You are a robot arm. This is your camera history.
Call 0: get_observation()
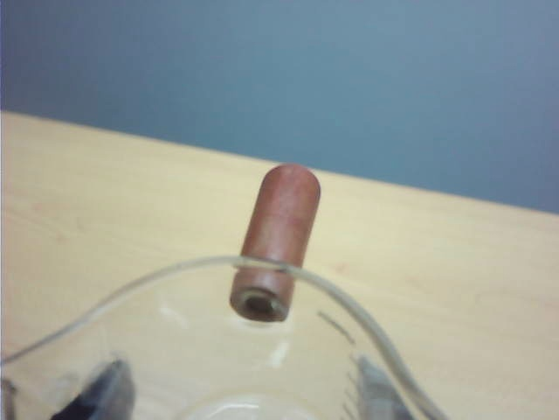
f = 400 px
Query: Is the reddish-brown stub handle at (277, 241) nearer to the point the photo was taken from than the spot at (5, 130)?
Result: yes
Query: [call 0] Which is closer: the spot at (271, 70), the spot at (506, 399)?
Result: spot at (506, 399)
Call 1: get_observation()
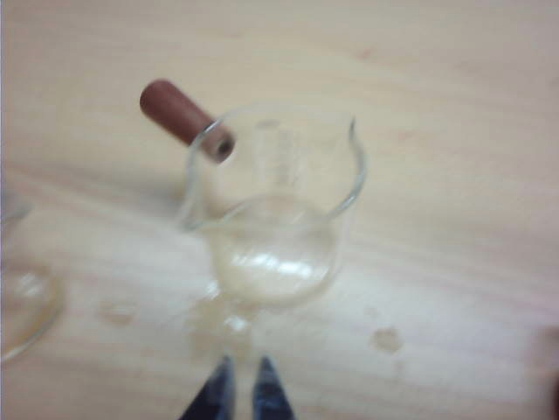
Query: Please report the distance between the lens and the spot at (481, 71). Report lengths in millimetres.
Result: 271
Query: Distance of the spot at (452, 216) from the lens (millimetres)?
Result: 192
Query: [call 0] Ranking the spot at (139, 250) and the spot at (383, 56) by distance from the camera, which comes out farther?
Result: spot at (383, 56)
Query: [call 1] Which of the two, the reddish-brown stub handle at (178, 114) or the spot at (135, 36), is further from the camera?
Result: spot at (135, 36)
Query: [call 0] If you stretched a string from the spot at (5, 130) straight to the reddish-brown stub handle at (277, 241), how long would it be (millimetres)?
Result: 585
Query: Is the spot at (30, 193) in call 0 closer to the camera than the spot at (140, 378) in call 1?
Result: no
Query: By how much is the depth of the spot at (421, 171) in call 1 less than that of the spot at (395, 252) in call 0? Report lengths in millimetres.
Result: 203
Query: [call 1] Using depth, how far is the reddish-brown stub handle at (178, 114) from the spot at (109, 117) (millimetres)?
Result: 90
